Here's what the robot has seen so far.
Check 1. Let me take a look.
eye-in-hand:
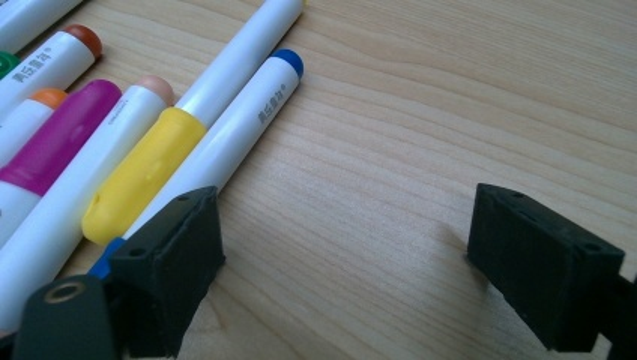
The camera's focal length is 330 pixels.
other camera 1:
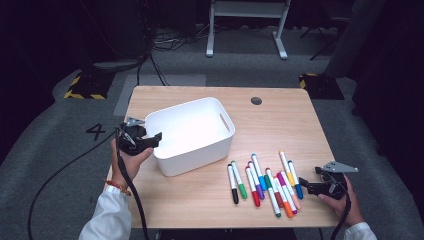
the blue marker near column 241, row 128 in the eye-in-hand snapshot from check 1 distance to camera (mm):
109
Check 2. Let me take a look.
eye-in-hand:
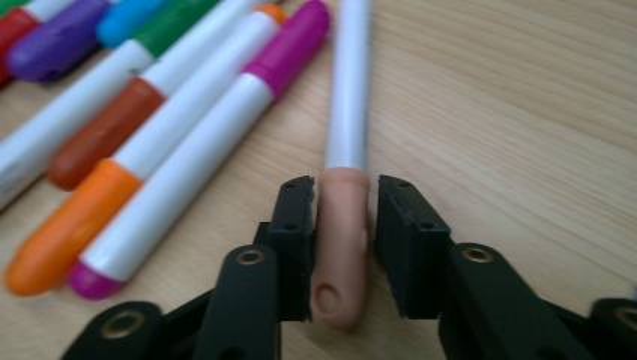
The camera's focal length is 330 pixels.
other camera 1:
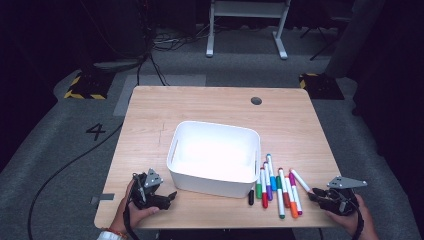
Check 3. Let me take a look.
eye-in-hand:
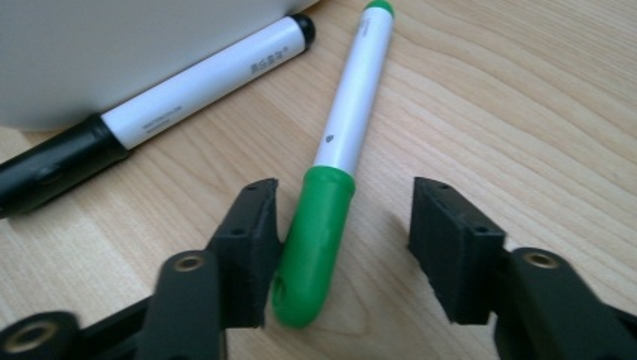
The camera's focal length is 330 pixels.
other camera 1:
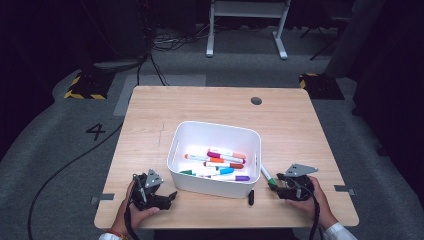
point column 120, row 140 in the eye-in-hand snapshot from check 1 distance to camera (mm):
106
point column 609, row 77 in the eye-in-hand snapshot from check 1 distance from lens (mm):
140
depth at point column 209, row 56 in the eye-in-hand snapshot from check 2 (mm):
129
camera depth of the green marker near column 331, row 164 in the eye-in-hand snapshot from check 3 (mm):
107
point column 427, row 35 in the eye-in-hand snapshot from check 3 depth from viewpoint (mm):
151
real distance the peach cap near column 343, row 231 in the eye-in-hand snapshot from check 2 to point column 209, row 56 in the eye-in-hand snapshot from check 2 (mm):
90
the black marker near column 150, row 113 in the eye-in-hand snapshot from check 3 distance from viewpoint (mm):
114
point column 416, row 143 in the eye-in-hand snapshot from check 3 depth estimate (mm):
126
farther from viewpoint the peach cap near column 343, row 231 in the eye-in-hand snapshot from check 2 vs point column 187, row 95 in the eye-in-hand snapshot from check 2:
point column 187, row 95 in the eye-in-hand snapshot from check 2
